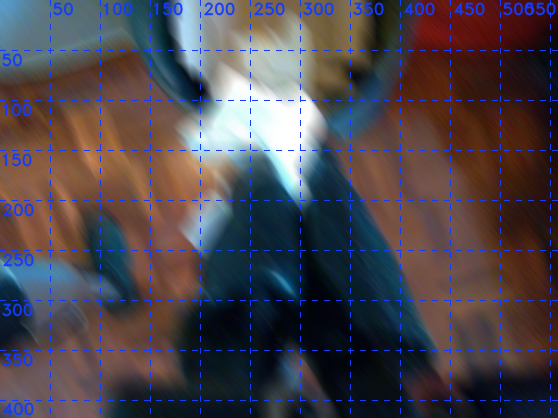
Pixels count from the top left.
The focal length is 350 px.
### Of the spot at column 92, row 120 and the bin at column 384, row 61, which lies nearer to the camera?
bin at column 384, row 61

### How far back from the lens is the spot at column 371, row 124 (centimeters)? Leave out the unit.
63.8

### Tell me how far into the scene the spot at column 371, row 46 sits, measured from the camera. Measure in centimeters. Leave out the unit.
42.8

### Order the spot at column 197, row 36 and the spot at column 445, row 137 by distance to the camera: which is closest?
spot at column 197, row 36

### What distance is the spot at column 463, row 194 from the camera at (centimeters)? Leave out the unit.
64.9

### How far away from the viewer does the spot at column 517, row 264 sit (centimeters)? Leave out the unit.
66.2

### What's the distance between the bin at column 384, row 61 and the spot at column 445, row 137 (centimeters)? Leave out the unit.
32.0

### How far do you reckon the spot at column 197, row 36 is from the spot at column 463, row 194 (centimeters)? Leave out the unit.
52.6

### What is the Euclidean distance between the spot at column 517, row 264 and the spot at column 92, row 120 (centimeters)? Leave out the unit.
83.5

